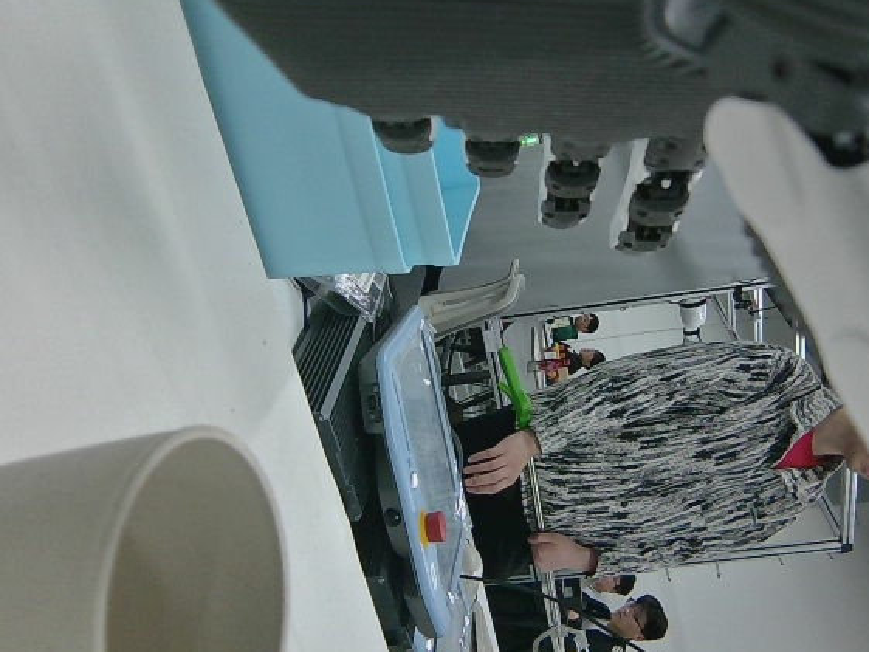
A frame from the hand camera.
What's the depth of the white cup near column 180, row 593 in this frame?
19.4 cm
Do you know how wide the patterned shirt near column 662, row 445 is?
56.8 cm
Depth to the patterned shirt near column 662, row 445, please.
149.9 cm
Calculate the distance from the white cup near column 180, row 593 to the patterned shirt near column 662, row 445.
138.9 cm
